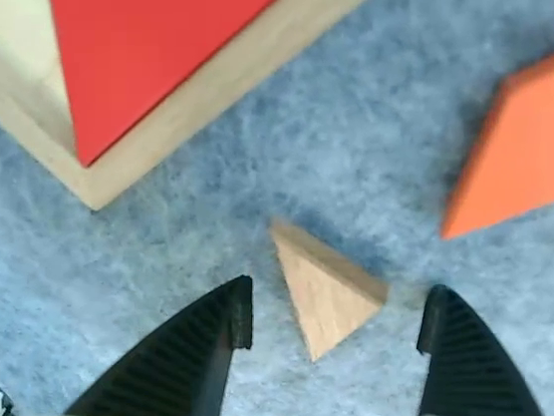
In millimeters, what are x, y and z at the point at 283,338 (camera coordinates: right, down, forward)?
(2, 40, 139)

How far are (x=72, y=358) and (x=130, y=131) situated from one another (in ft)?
0.345

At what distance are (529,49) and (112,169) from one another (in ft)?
0.305

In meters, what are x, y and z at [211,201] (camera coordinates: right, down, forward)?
(-0.017, -0.002, 0.118)

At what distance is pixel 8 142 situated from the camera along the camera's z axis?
0.395ft

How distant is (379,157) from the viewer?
0.337 ft

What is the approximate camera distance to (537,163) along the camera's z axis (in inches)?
3.42

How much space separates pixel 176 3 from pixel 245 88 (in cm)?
2.0

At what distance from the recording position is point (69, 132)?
10.7 cm

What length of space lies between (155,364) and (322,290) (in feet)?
0.149

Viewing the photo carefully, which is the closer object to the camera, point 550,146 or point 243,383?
point 550,146

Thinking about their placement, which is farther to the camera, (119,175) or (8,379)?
(8,379)

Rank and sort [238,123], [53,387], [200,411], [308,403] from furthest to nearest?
[53,387] → [308,403] → [238,123] → [200,411]

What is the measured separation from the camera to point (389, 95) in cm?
9.5

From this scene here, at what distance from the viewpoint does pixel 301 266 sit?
114 millimetres

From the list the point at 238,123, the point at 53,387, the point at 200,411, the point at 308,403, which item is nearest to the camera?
the point at 200,411

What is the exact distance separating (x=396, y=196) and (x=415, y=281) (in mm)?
27

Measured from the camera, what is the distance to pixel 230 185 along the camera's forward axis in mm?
114

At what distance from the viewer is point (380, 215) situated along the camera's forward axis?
4.35 inches

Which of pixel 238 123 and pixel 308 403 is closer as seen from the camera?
pixel 238 123

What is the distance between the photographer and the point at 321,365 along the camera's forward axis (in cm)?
14.3

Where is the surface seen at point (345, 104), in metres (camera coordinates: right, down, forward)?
(0.015, -0.023, 0.098)
